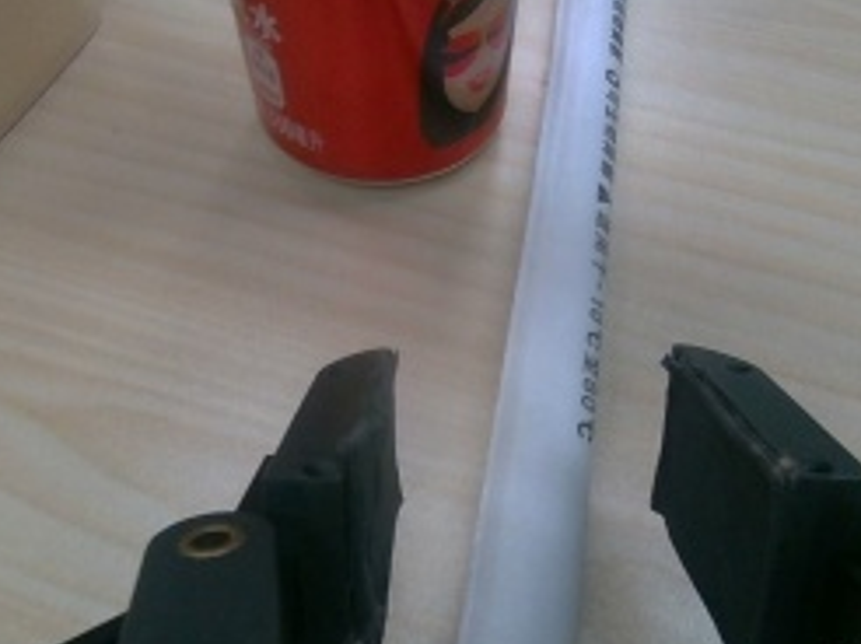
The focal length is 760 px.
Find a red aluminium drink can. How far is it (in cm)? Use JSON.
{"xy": [372, 12], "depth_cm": 12.6}
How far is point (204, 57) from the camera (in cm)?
18.6
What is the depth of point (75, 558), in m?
0.124
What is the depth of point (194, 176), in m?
0.166
